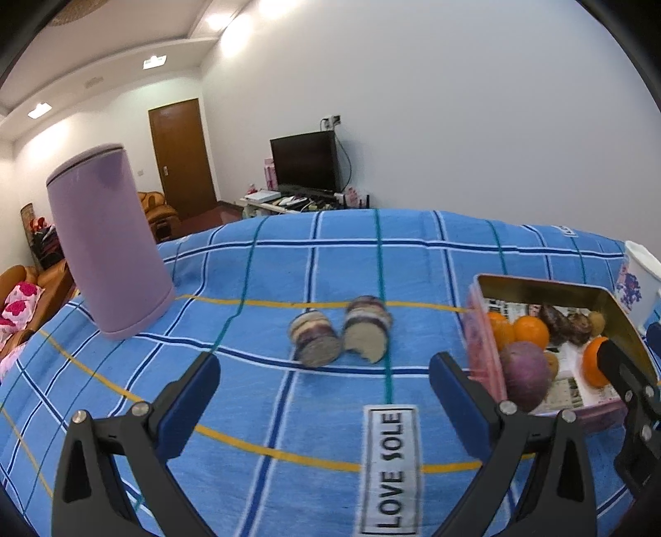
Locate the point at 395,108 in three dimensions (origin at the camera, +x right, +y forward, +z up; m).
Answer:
(0.415, 1.154, 1.003)

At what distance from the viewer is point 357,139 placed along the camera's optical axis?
1.476 meters

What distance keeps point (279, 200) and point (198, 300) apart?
187.3 centimetres

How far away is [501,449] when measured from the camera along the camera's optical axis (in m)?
0.045

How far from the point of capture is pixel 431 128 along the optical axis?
42.21 inches

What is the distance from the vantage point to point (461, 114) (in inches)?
35.56

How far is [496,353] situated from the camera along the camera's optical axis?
0.129m

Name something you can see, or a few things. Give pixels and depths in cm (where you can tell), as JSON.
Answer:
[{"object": "fruit tin", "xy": [550, 285]}, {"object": "blue checked cloth", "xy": [265, 264], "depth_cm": 30.1}, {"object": "lilac cylinder", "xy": [108, 244], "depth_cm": 20.4}]

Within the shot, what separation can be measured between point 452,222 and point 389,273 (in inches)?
4.44

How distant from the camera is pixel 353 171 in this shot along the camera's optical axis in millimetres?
1626

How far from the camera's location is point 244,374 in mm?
196

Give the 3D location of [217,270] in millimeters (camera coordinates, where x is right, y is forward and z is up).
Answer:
(-141, 316, 16)

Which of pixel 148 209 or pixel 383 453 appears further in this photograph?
pixel 148 209

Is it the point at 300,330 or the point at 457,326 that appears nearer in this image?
the point at 300,330

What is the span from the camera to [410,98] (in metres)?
1.056

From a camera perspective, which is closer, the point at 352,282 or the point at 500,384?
the point at 500,384

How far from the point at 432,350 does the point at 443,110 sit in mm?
1318

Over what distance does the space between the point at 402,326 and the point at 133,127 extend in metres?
4.573
